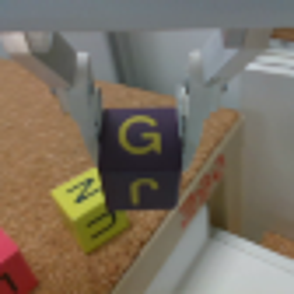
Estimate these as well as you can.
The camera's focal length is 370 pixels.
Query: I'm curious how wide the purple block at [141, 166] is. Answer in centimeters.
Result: 4.1
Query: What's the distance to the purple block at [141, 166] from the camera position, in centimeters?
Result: 18.5
